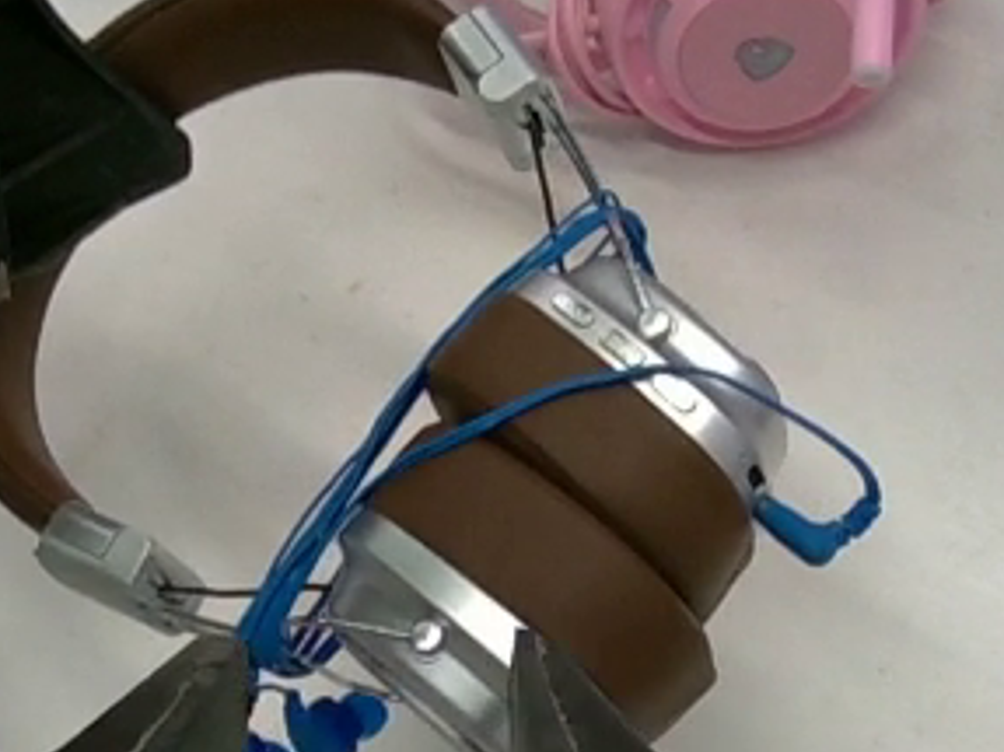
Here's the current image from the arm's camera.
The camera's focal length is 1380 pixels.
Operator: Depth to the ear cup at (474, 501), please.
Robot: approximately 0.253 m
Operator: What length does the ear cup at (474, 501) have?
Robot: approximately 0.069 m
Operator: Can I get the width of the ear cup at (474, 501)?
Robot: approximately 0.024 m
